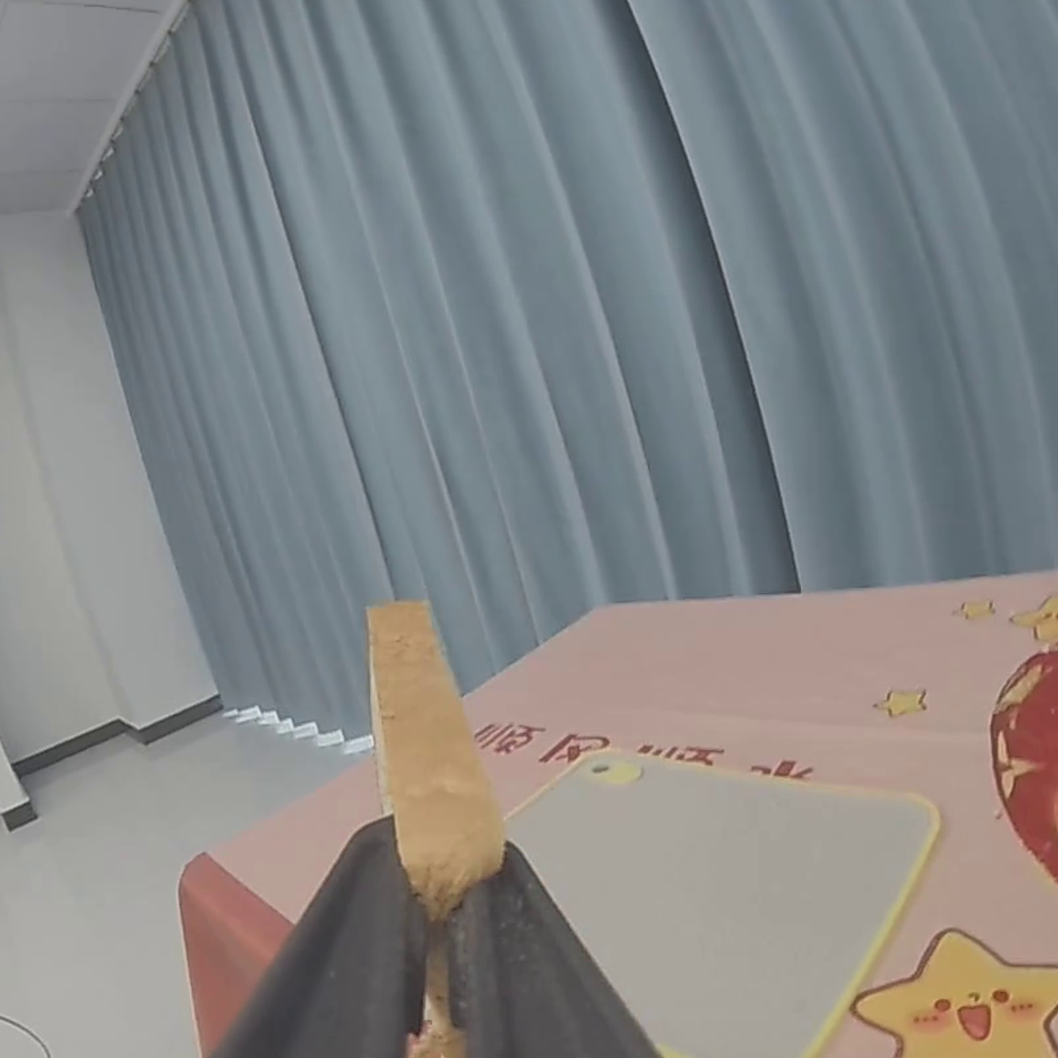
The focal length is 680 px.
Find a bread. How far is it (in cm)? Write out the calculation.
Location: (426, 756)
Edge pixels: (378, 773), (475, 744)
Apparent size = √((475 − 378)² + (773 − 744)²) = 101 px
Physical size ≈ 1.5 cm
Depth = focal length × physical size ÷ apparent size = 680 × 1.5 ÷ 101 = 10.1 cm
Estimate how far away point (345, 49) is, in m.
1.646
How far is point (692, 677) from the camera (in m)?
0.569
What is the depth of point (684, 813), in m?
0.379
